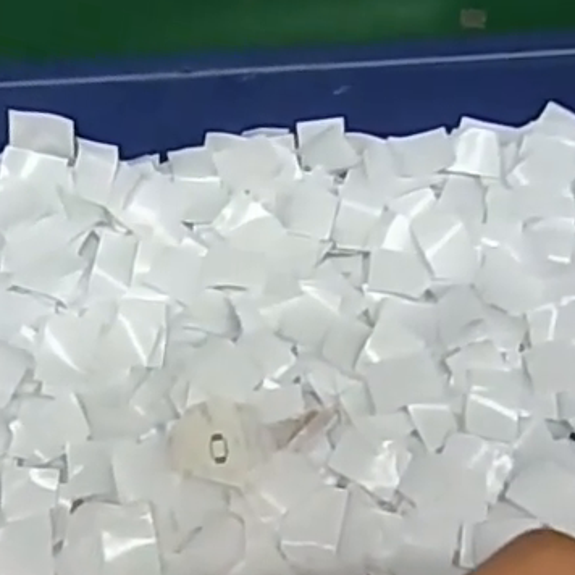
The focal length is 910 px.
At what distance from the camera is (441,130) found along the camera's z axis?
0.293m

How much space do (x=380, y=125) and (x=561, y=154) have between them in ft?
0.194

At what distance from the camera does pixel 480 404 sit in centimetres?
26.5

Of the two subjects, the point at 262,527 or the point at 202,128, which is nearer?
the point at 262,527

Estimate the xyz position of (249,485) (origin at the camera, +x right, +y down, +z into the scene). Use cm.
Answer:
(-1.0, 5.4, 25.2)

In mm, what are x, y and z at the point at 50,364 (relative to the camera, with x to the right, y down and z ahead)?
(-68, 22, 263)

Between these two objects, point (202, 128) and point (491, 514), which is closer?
point (491, 514)

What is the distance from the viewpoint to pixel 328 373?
0.867 ft

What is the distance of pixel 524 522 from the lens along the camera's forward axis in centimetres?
25.4

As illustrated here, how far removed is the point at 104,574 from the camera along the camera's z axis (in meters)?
0.244

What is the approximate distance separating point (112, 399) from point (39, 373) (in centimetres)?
2.2

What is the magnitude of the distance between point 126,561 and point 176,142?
126 millimetres

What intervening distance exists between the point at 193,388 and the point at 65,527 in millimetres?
50

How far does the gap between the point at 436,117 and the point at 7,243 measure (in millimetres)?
141

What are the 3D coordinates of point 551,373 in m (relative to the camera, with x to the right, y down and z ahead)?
(0.078, 0.026, 0.271)

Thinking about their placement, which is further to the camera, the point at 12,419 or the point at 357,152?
the point at 357,152

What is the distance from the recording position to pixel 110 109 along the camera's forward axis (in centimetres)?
27.8

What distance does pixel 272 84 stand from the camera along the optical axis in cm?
28.1

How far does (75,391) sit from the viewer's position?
26.1 cm

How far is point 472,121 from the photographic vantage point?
0.293 metres

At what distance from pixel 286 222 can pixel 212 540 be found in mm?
97
